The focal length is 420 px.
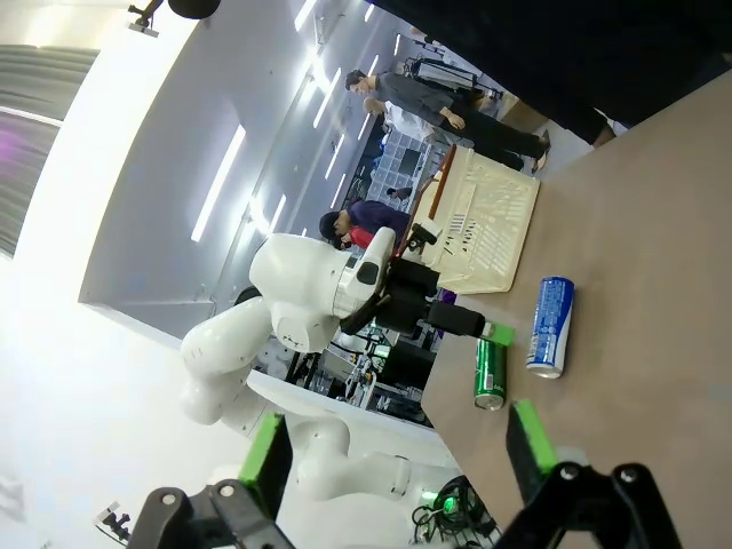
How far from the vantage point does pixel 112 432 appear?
1327mm

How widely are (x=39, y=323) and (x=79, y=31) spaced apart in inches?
84.58

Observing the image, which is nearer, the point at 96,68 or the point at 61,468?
the point at 61,468

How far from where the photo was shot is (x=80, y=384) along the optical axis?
4.442 ft

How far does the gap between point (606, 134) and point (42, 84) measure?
315.3cm

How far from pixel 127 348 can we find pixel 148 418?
266mm

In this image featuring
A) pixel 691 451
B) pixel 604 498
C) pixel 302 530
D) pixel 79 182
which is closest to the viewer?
pixel 604 498

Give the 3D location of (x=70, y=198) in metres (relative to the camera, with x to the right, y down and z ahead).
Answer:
(-1.316, -0.414, 1.580)

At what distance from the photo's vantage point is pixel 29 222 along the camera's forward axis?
5.057 ft

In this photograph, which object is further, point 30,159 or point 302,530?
point 30,159

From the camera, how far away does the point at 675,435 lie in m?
0.265

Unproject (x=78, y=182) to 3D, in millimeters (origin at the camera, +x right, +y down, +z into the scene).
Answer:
(-1288, -492, 1597)

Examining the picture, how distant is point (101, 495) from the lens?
4.227 feet

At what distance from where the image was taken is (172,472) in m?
1.311

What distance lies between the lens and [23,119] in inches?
77.93

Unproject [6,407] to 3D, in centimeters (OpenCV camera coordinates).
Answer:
(-156.2, 53.5, 132.2)

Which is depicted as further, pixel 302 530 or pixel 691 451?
pixel 302 530

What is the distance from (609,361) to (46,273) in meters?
2.031

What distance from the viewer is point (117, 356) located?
1.365 metres

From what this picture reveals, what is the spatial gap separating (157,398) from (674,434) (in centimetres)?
148.4

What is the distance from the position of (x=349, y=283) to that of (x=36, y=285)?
1679 millimetres

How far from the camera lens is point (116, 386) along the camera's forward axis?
1.351m

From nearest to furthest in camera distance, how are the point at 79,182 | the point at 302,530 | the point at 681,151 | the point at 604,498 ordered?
the point at 604,498, the point at 681,151, the point at 302,530, the point at 79,182
